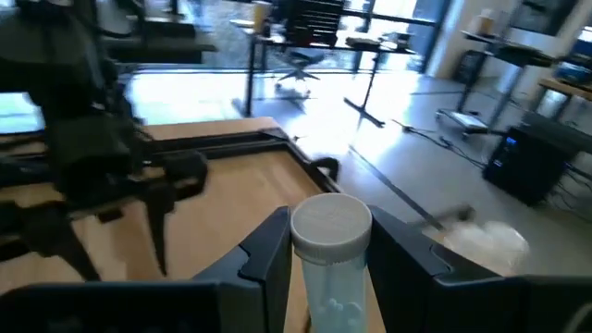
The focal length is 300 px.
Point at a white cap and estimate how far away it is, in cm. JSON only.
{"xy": [331, 216], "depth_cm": 9.6}
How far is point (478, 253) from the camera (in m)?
0.242
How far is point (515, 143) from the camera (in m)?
2.390
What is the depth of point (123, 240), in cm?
44.0
